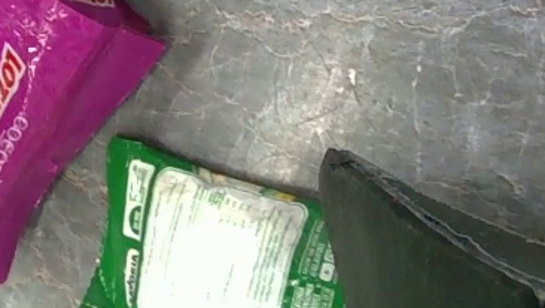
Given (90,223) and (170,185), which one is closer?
(170,185)

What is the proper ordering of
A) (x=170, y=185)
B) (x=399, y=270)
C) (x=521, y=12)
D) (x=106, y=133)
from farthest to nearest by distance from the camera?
(x=106, y=133) > (x=170, y=185) > (x=521, y=12) > (x=399, y=270)

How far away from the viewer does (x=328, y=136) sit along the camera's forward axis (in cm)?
21.9

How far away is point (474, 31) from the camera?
200mm

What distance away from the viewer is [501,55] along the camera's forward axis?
0.198 m

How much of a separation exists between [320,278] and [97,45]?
101 millimetres

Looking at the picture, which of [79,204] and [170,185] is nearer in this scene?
[170,185]

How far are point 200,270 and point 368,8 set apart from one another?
100 millimetres

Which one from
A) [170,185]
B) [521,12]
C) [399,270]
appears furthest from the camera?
[170,185]

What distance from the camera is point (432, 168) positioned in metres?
0.206

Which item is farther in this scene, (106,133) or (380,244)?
(106,133)

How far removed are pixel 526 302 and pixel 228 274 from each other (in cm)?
13.6

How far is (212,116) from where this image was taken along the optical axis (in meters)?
0.236

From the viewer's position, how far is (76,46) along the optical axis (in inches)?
7.98

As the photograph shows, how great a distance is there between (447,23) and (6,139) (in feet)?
0.484

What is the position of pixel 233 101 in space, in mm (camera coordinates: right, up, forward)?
(-15, 19, 233)

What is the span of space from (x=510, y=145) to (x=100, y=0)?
14.1 centimetres

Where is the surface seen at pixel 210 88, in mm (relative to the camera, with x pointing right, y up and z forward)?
(-23, 24, 236)

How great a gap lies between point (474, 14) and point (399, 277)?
114 mm

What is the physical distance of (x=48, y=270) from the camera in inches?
10.62

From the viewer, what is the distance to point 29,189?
244 mm

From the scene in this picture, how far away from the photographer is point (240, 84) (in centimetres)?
23.1

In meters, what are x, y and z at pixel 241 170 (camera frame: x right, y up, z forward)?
(-0.012, -0.006, 0.231)
